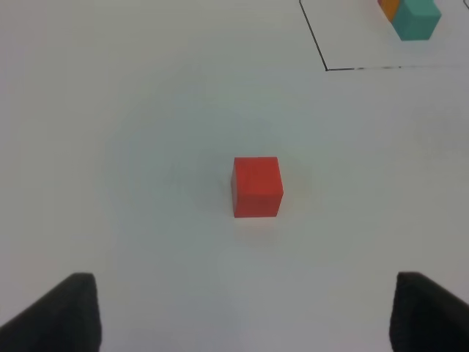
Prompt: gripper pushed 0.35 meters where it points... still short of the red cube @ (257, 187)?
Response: No

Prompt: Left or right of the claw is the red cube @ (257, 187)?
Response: Right

